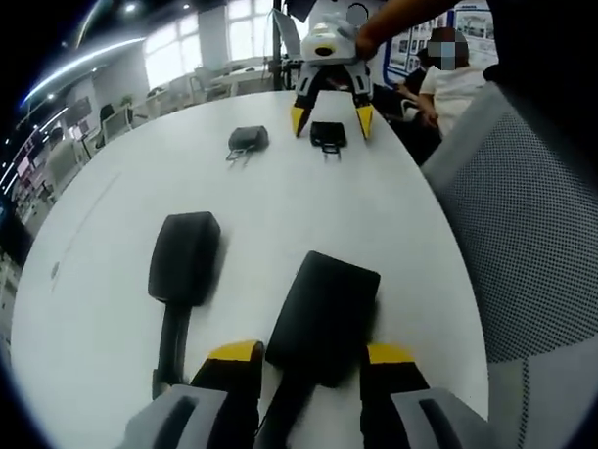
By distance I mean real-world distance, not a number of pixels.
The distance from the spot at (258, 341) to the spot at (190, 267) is 7.3 centimeters.
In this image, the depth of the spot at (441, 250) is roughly 15.9 centimeters.
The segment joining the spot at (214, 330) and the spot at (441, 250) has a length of 20.3 centimeters.
